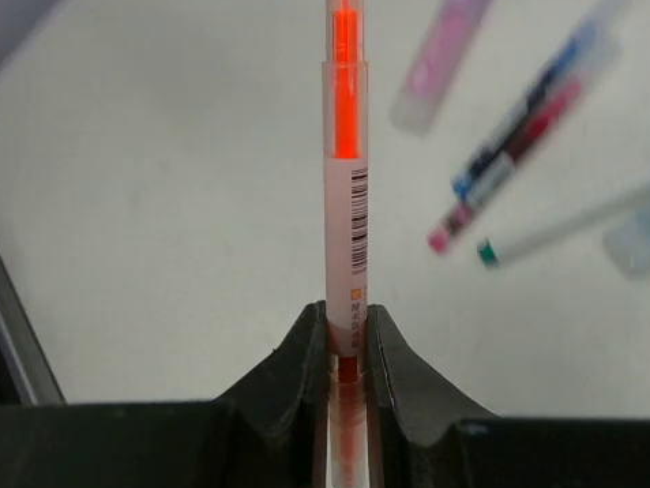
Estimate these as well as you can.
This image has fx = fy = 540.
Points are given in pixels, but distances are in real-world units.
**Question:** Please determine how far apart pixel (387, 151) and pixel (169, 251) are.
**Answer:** 6.9 in

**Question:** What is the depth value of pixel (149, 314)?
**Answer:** 15.2 in

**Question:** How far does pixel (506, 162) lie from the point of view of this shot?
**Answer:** 12.1 in

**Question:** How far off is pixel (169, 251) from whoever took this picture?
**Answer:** 15.7 in

